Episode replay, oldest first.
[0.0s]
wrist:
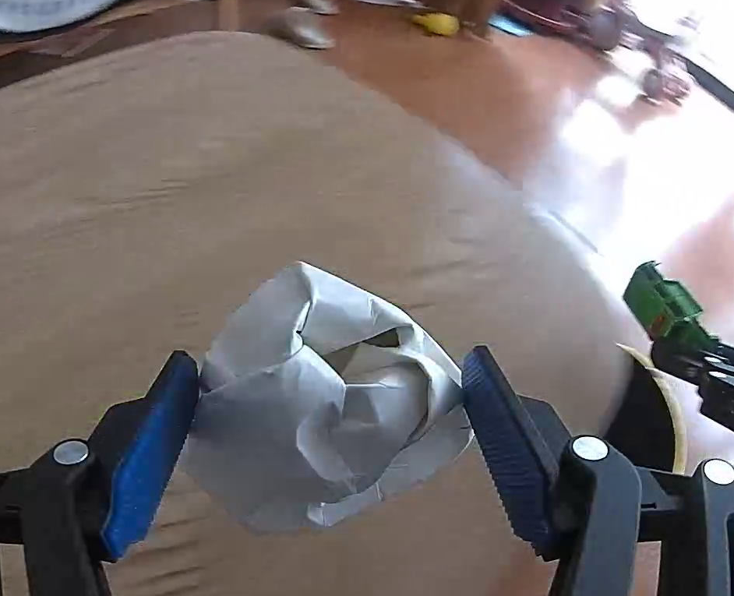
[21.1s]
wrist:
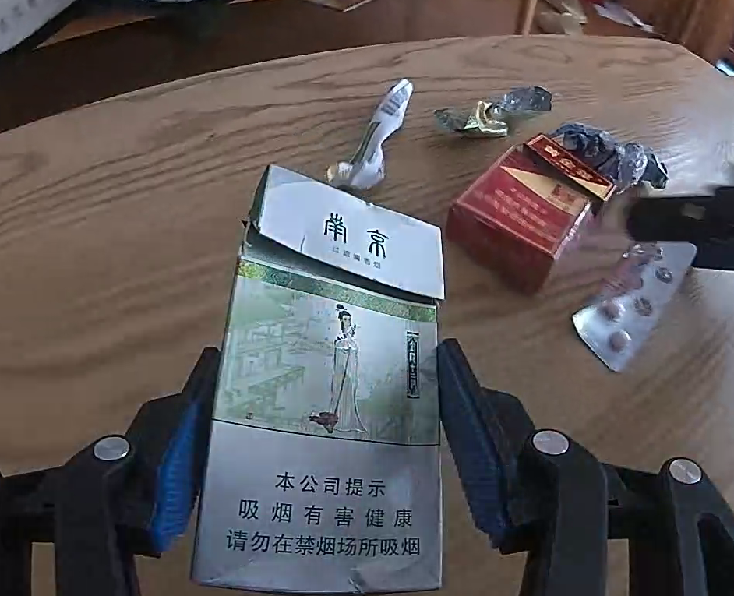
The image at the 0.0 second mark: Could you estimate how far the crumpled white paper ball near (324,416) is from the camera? The depth is 9.2 cm.
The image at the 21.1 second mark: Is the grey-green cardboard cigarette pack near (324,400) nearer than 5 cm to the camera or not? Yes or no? No
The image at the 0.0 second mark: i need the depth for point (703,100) 213.7 cm.
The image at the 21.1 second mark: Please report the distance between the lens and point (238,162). Its depth is about 24.3 cm.
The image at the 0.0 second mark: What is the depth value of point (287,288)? Around 10.9 cm.
